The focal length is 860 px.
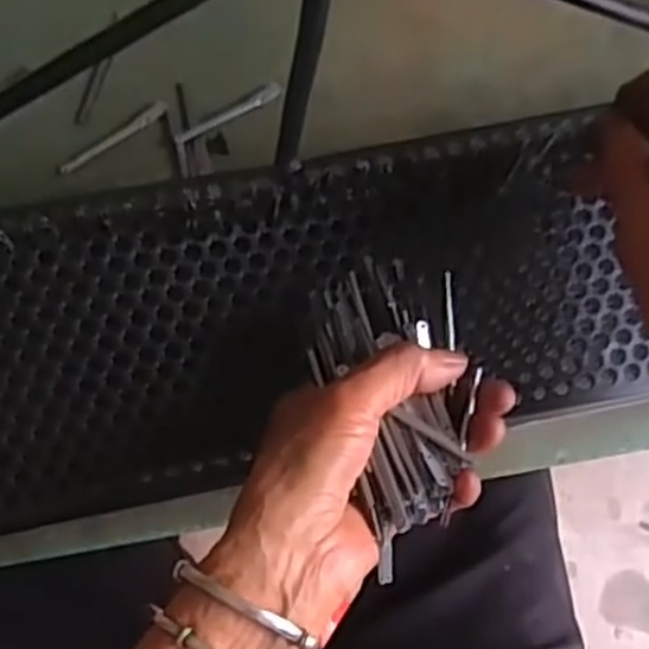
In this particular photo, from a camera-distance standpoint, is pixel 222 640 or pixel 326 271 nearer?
pixel 222 640

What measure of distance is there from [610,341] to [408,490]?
14.5cm

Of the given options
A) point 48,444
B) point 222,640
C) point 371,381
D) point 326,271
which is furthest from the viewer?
point 326,271

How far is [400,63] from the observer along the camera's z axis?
0.53 metres

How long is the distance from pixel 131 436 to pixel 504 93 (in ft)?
0.99

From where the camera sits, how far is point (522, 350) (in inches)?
16.66

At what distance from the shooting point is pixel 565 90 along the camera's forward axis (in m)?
0.53

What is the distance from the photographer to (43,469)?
37.7cm

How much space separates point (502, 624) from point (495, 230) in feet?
0.81

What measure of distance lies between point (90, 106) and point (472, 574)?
1.165 ft

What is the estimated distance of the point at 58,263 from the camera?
40.4cm

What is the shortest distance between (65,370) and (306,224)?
13.3 cm

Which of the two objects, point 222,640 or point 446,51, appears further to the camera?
point 446,51

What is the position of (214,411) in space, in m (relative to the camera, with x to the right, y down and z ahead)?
(-0.051, 0.041, 0.394)

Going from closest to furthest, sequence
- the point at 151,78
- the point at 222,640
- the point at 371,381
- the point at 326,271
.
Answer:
1. the point at 222,640
2. the point at 371,381
3. the point at 326,271
4. the point at 151,78

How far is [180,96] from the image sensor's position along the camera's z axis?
50.5 cm

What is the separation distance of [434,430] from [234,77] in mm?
255

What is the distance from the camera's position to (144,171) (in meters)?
0.49

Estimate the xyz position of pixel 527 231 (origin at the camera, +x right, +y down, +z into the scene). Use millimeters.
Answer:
(98, -42, 430)

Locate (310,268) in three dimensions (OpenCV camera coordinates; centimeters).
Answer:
(-0.7, -2.4, 41.9)

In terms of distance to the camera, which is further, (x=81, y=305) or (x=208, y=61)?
(x=208, y=61)

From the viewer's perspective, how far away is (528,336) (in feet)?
1.39

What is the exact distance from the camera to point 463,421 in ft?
1.16
